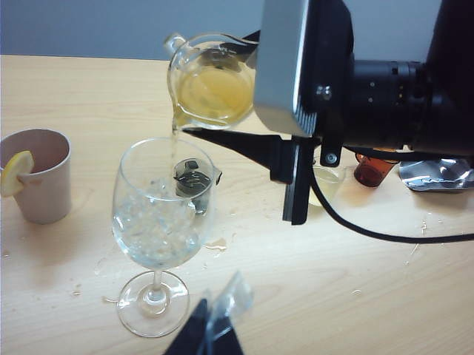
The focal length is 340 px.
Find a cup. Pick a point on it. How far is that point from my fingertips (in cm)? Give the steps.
Where the fingertips would meet: pixel (210, 313), depth: about 9.5 cm
Cup: pixel (43, 201), depth: about 37.3 cm
Ahead = object depth - fingertip depth = 37.3 - 9.5 = 27.8 cm
Right of the fingertips: about -21.1 cm
Down from the fingertips: about -1.2 cm
Total distance = sqrt(ahead^2 + right^2 + down^2) = sqrt(27.8^2 + (-21.1)^2 + (-1.2)^2) = 34.9 cm
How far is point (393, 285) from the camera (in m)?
0.455
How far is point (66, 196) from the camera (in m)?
0.398
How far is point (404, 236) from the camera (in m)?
0.528
